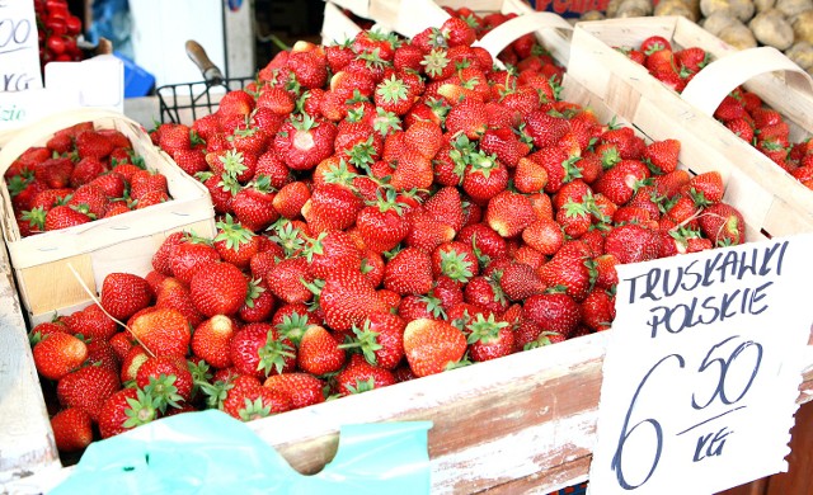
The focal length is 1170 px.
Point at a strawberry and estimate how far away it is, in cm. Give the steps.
Location: (261, 350)
Edge pixels: (229, 344), (295, 358)
Size in pixels = √((295 - 229)² + (358 - 344)²) = 67 px
True size ≈ 3.7 cm
Distance = focal length · true size / size in pixels = 1170 · 3.7 / 67 = 64.6 cm
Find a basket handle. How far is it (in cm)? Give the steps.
Location: (520, 29)
Edge pixels: (473, 46), (560, 17)
Size in pixels = √((560 - 473)² + (46 - 17)²) = 92 px
True size ≈ 7.2 cm
Distance = focal length · true size / size in pixels = 1170 · 7.2 / 92 = 91.6 cm
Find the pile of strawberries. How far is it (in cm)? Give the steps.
Location: (377, 236)
Edge pixels: (37, 348), (672, 140)
Size in pixels = √((672 - 37)² + (348 - 140)²) = 668 px
True size ≈ 40.5 cm
Distance = focal length · true size / size in pixels = 1170 · 40.5 / 668 = 70.9 cm
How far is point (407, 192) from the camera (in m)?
0.71
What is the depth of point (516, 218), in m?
0.72
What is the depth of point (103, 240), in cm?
69.9
